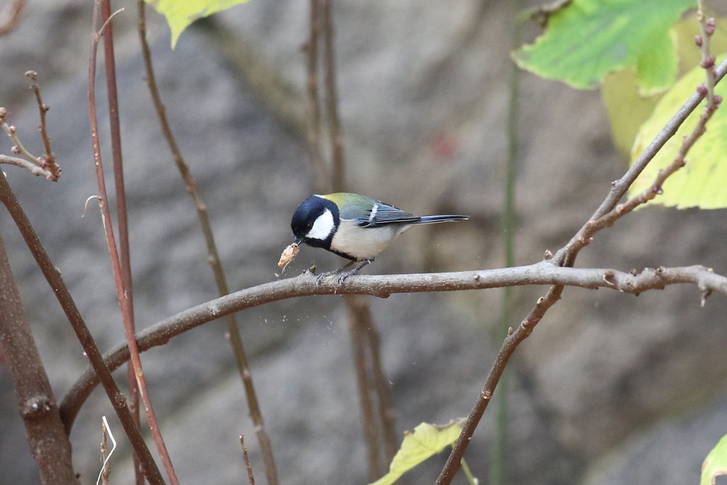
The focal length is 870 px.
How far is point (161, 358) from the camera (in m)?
0.861
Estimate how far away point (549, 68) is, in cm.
57.5
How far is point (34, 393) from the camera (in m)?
0.471
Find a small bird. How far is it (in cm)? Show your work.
Position in the image: (354, 226)
Edges: (293, 230), (467, 218)
Apparent span = √((467 - 293)² + (230 - 218)²) = 174 px
Actual span ≈ 12.8 cm
Depth = focal length · actual span / apparent span = 870 · 12.8 / 174 = 64.0 cm
